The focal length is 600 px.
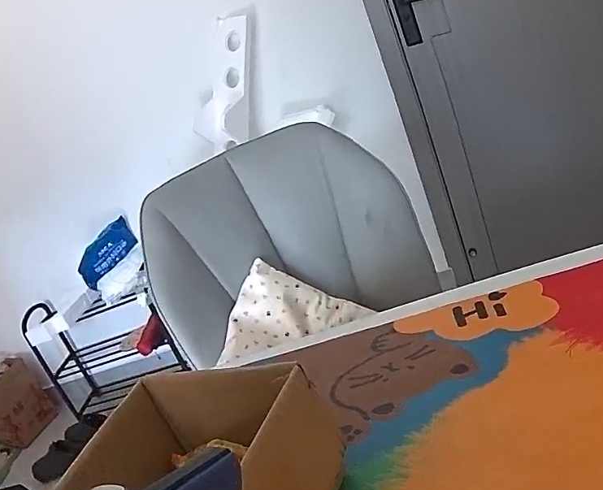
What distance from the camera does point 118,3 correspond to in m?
1.923

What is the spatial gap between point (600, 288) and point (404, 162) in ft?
4.958

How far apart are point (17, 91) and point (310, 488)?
2.189m

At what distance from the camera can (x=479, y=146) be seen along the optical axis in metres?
1.921

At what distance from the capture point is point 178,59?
1.967m

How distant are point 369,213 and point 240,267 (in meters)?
0.237

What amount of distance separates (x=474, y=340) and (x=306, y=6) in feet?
5.184

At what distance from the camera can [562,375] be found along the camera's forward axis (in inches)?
16.71

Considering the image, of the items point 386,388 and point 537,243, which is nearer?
point 386,388

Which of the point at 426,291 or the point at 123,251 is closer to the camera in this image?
the point at 426,291

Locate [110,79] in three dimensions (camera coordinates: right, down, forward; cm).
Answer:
(-69.0, -58.6, 202.6)

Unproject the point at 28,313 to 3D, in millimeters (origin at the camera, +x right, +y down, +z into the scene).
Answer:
(-1118, 242, 2268)

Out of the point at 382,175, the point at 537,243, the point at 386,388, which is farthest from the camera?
the point at 537,243

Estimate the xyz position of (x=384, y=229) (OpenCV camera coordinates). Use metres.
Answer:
(0.141, -0.027, 1.031)

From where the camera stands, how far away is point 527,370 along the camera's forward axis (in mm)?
448

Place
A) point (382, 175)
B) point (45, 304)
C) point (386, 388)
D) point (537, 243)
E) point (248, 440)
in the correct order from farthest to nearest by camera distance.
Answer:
point (45, 304), point (537, 243), point (382, 175), point (386, 388), point (248, 440)

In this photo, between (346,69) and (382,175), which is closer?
(382,175)

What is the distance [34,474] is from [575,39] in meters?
2.454

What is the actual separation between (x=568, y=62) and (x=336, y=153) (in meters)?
1.155

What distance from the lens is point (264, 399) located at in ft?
1.384

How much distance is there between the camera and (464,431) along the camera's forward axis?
0.415 metres

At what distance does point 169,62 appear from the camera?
1.975m

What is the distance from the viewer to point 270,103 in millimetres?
1978
